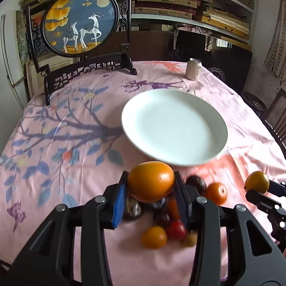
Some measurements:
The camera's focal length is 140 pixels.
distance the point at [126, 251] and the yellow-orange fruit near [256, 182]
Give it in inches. ~8.5 inches
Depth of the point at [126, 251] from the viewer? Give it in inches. ~6.2 inches
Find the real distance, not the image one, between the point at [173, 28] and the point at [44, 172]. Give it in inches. ~59.1 inches
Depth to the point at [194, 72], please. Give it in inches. ~19.1 inches
